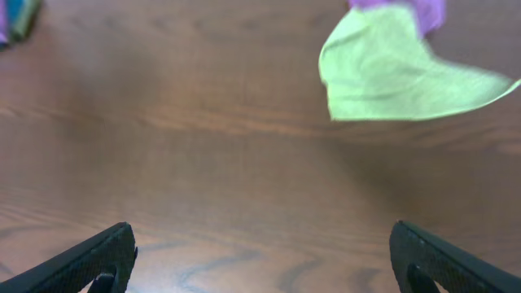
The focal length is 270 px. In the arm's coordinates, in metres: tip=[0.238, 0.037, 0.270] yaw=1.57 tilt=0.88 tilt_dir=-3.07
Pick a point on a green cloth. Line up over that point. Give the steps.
Green cloth: pixel (391, 68)
Going straight down, the gripper lands at: (277, 263)
Offset right in the image ≈ 0.191 m
Offset up in the image ≈ 0.287 m
Image right, in the arm's axes = (cos(yaw), sin(yaw)) = (cos(1.57), sin(1.57)) = (0.001, 1.000)
Image up, in the arm's axes = (-sin(yaw), cos(yaw)) = (-1.000, 0.001)
Move = offset right × image right + offset up × image up = 0.191 × (0.001, 1.000) + 0.287 × (-1.000, 0.001) = (-0.287, 0.191) m
Goal = tip + move = (0.238, 0.037) + (-0.287, 0.191) = (-0.049, 0.228) m
Length of the move = √((-0.287)² + 0.191²) = 0.345 m
Lined up before moving (within 0.02 m)? 0.345 ≥ 0.02, so no
